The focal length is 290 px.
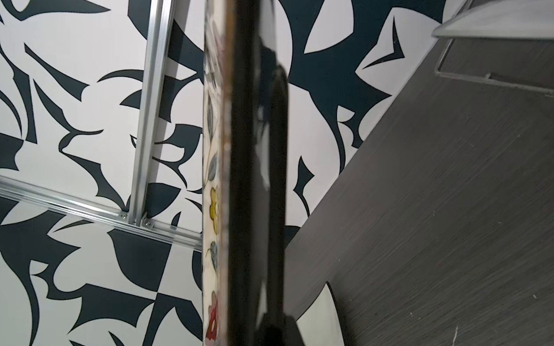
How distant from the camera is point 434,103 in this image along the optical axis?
0.410m

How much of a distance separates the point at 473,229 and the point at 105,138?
2.132 ft

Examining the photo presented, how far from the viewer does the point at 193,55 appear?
497mm

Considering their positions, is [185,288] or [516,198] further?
[185,288]

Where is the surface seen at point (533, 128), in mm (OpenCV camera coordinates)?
(235, -39, 283)

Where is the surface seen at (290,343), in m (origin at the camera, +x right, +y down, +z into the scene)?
(0.003, 0.043, 0.080)

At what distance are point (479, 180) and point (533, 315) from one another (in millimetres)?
122

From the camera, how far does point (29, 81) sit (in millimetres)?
515

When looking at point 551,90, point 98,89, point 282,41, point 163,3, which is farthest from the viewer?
point 98,89

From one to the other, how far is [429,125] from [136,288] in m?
0.673

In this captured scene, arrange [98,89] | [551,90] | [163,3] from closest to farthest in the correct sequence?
[551,90]
[163,3]
[98,89]

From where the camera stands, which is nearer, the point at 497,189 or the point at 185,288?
the point at 497,189

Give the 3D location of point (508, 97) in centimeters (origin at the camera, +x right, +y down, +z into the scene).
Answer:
(23.7, -7.4, 31.3)

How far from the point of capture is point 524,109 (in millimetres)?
295

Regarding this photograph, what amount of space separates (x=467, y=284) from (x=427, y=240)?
0.066 meters

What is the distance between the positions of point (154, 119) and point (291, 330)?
533 millimetres

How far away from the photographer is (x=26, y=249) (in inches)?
24.28

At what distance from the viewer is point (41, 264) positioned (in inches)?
24.10

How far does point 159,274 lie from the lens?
0.709 metres

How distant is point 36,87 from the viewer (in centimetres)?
52.4

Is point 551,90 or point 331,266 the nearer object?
point 551,90

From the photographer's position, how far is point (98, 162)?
642mm

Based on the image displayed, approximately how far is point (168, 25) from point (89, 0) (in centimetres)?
13.3
